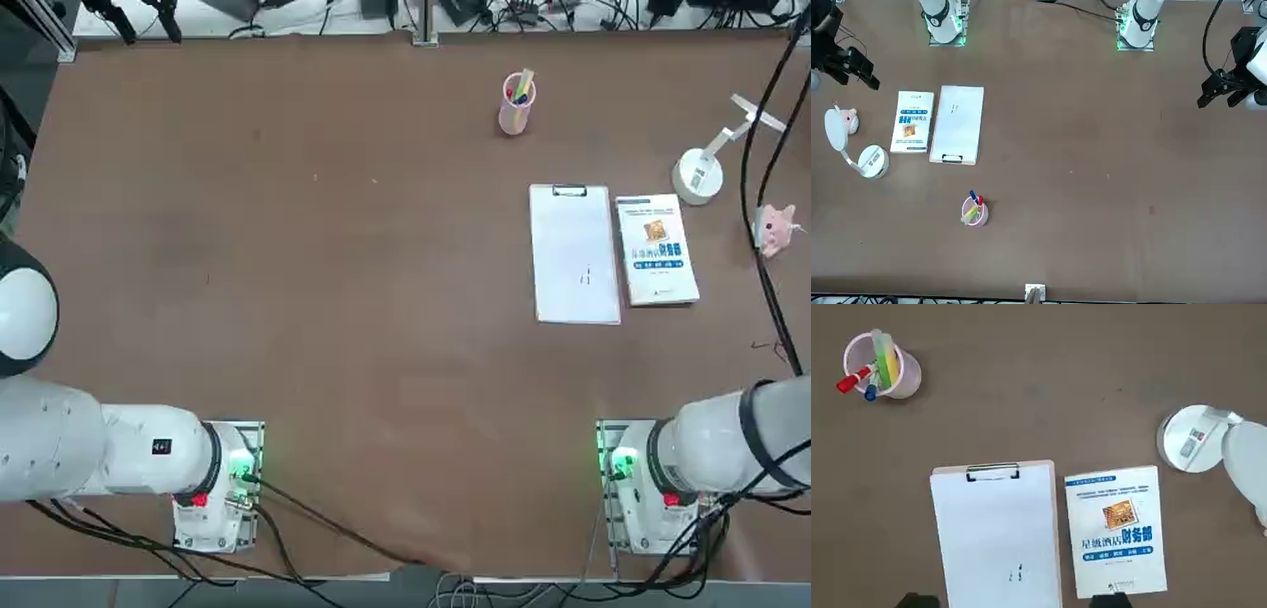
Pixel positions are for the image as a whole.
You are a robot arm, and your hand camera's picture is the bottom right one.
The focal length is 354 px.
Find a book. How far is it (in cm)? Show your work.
Location: (1117, 531)
Edge pixels: (1070, 537), (1161, 528)
Span in the image = sqrt((1161 - 1070)**2 + (537 - 528)**2) = 91 px
True span ~ 16.9 cm
Distance from the camera = focal length * true span / span in the image = 354 * 16.9 / 91 = 65.7 cm
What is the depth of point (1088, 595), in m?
0.68
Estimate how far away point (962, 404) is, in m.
0.62
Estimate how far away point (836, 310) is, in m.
0.60
